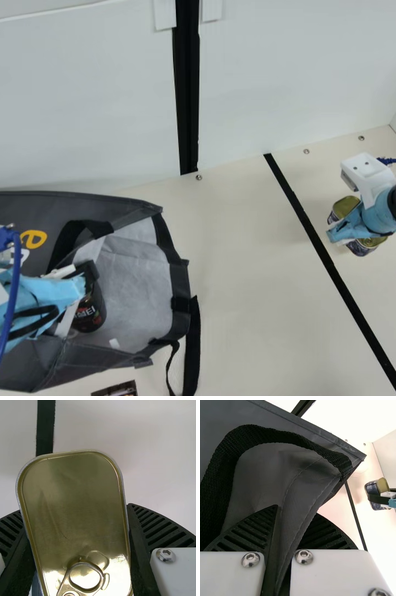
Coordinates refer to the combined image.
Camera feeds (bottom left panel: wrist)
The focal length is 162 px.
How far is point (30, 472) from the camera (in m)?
0.081
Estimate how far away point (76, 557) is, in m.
0.088
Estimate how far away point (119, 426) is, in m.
0.195
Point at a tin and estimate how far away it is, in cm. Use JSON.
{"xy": [74, 505], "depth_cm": 8.6}
